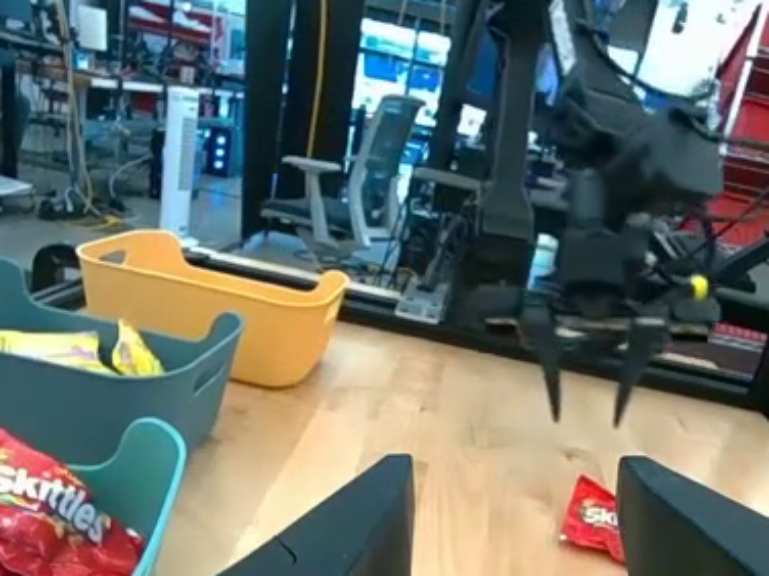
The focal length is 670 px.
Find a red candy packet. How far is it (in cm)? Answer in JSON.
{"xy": [15, 511], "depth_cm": 24.9}
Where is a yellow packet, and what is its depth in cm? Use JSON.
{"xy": [131, 348], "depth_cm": 41.8}
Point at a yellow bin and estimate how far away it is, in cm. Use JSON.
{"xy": [146, 289], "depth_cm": 50.7}
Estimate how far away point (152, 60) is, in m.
4.050
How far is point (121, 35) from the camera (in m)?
3.885
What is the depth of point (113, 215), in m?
3.827
